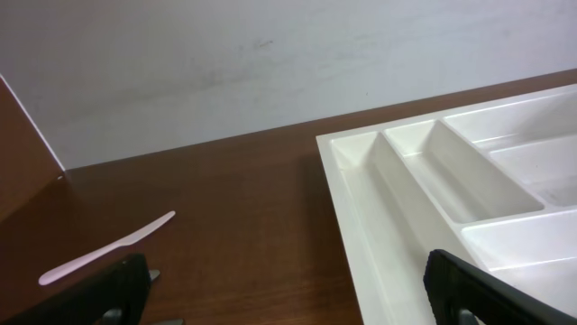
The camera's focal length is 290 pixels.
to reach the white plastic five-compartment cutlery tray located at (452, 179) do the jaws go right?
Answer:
Yes
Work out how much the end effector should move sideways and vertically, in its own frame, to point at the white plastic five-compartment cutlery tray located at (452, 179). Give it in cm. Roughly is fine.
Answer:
20 centimeters to the right, then 11 centimeters down
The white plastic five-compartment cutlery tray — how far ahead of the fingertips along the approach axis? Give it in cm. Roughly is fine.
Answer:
25 centimeters
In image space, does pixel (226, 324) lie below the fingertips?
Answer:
Yes
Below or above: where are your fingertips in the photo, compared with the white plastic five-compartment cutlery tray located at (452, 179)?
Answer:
Below
